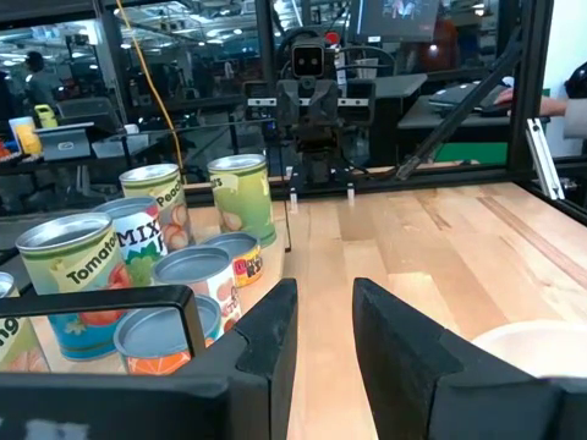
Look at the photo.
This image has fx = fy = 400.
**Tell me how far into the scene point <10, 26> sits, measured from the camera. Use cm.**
301.9cm.

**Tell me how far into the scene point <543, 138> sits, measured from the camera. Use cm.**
66.5cm.

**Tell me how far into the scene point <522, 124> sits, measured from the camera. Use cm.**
68.4cm.

